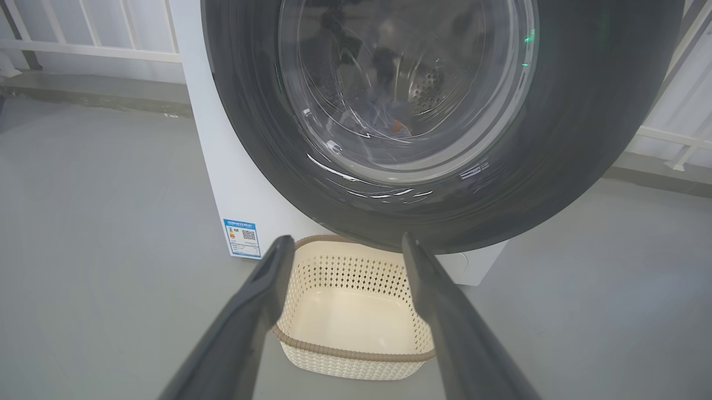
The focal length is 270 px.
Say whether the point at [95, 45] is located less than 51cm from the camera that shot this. no
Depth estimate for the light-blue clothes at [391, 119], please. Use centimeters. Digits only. 42.9
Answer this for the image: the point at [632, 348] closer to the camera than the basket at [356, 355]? no
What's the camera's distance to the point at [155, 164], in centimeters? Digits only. 84.4
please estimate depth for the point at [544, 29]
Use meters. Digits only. 0.300
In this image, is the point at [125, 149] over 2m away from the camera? no
